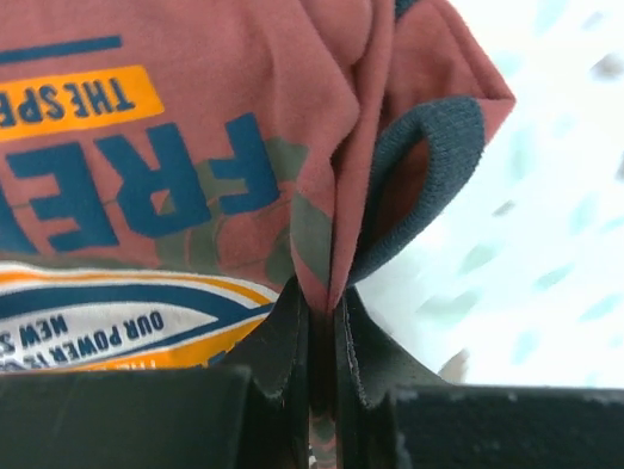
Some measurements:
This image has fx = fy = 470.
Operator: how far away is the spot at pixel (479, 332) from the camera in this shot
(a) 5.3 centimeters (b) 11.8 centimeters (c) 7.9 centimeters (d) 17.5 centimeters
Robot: d
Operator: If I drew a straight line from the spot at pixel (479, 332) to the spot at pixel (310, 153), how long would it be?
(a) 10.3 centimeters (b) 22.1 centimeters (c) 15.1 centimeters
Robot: a
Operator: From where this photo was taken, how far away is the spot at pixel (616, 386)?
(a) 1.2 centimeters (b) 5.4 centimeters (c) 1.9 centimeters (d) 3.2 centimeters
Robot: d
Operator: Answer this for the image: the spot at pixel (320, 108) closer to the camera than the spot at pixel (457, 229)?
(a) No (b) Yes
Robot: b
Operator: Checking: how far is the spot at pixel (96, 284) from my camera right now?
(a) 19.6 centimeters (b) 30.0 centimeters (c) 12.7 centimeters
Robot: c
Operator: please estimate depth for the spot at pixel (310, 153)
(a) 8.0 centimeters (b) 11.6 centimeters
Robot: b
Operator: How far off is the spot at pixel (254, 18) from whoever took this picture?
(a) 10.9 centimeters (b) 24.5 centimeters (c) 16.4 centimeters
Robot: a
